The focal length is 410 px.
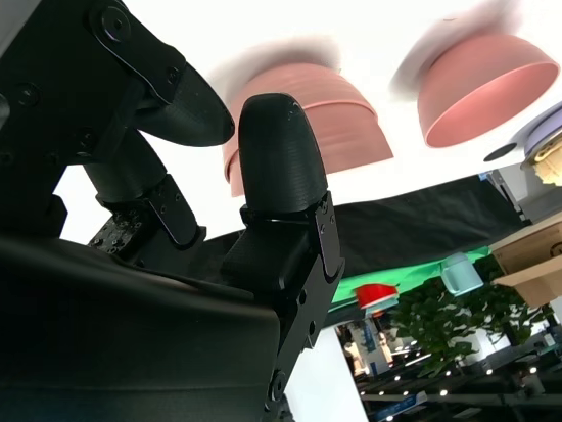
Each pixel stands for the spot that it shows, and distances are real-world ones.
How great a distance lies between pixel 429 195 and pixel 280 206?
2.910 feet

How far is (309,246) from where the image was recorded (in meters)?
0.122

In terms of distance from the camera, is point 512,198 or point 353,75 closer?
point 353,75

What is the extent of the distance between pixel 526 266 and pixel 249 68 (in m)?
1.984

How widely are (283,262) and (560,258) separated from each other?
1.969m

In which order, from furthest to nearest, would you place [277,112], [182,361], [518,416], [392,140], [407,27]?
[518,416] → [392,140] → [407,27] → [277,112] → [182,361]

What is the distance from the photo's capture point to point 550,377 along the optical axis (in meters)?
4.533

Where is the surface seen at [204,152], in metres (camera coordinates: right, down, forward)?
(-0.069, -0.053, 0.366)

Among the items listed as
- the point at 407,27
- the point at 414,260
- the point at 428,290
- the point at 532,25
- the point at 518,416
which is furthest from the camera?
the point at 518,416

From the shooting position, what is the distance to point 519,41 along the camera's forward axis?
33.2cm

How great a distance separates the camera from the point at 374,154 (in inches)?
11.02

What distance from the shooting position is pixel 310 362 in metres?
2.038

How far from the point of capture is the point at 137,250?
11.1 cm

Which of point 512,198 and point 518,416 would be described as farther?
point 518,416

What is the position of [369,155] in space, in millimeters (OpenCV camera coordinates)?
(61, -38, 277)

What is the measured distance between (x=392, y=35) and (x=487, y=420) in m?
5.771

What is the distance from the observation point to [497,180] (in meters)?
1.012

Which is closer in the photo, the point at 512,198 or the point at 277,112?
the point at 277,112

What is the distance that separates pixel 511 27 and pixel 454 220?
665 millimetres

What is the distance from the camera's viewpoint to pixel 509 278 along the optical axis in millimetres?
1824

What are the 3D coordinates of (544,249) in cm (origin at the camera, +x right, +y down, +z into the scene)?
(119.5, 17.6, 178.5)

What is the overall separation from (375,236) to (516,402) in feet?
16.531

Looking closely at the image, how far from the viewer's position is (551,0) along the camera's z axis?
1.084 ft
